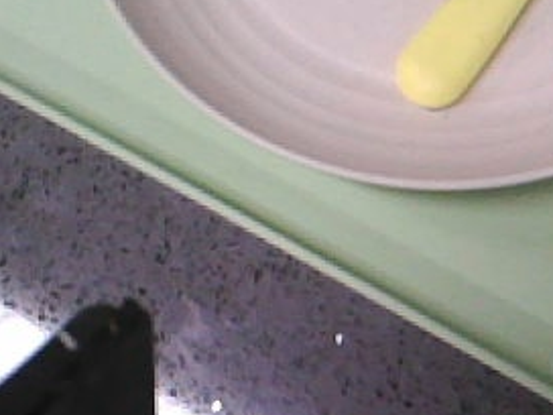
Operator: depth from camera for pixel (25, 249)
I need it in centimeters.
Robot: Approximately 31.1 cm
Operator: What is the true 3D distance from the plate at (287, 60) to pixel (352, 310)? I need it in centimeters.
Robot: Approximately 7.7 cm
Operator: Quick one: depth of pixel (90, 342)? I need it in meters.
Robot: Approximately 0.105 m
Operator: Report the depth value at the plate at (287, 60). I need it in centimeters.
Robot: Approximately 30.4 cm
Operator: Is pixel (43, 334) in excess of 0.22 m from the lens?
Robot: Yes
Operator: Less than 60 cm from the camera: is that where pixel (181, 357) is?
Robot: Yes
